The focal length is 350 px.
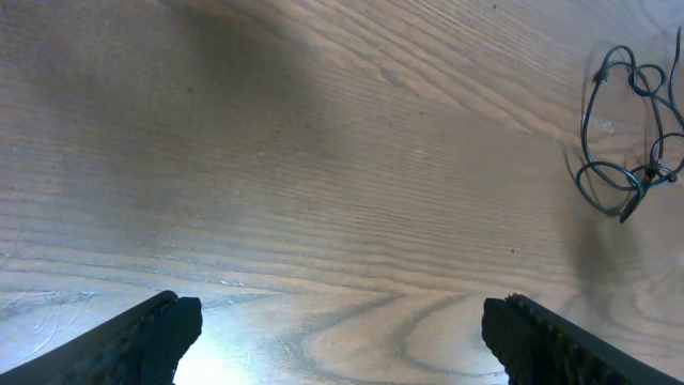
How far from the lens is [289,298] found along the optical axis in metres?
0.250

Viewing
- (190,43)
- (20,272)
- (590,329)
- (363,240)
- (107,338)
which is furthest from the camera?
(590,329)

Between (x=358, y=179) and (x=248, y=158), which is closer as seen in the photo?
(x=248, y=158)

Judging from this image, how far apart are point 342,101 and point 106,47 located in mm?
160

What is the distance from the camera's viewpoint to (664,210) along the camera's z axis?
545 mm

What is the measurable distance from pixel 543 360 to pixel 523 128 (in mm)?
359

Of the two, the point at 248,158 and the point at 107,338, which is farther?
the point at 248,158

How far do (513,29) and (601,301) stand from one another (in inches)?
14.14

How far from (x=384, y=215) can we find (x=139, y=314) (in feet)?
0.748

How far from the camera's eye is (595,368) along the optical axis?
66 mm

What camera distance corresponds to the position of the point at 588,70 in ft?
1.510

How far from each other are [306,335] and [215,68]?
199mm

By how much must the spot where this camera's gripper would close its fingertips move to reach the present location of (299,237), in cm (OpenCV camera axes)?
(-3.2, -0.1, 16.1)

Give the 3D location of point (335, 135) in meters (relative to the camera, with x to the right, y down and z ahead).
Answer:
(-0.008, -0.046, 0.275)

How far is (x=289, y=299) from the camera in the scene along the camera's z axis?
25.0cm

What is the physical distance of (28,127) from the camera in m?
0.186

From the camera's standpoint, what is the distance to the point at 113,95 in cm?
20.6

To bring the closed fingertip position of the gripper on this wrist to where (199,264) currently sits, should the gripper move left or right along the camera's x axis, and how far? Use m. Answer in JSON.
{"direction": "left", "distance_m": 0.093}

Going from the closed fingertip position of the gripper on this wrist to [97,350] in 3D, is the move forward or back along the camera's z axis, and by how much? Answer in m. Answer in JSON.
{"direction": "back", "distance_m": 0.029}

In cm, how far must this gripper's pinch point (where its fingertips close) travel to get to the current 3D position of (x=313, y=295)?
17.1

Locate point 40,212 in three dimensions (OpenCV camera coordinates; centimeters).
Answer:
(-16.6, 1.0, 18.7)

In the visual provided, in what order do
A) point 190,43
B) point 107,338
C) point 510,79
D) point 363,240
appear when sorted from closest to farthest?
point 107,338
point 190,43
point 363,240
point 510,79

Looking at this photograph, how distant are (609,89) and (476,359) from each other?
0.423 meters

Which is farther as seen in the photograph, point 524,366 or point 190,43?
point 190,43

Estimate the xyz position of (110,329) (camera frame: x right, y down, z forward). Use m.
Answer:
(-0.048, 0.028, 0.071)

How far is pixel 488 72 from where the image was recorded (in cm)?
36.5

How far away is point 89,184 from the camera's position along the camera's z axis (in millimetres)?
198
